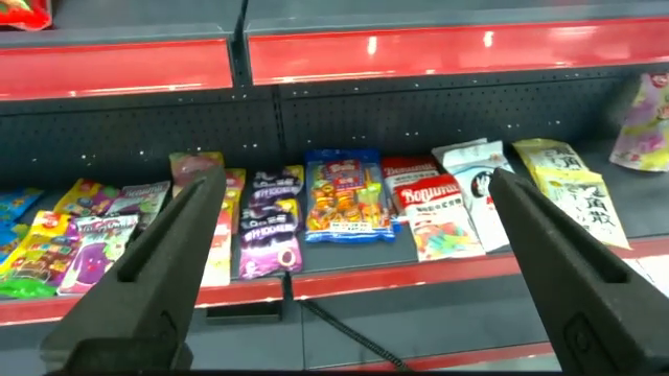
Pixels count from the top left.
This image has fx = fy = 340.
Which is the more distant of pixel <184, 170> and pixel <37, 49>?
Pixel <184, 170>.

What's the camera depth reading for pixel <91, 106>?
About 62.8 cm.

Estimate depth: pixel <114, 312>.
About 6.8 cm.

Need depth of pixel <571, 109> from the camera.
About 77.1 cm.

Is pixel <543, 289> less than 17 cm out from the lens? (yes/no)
Yes.

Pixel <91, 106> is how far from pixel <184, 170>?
About 20.0 cm.

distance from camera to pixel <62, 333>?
About 6.4 cm.

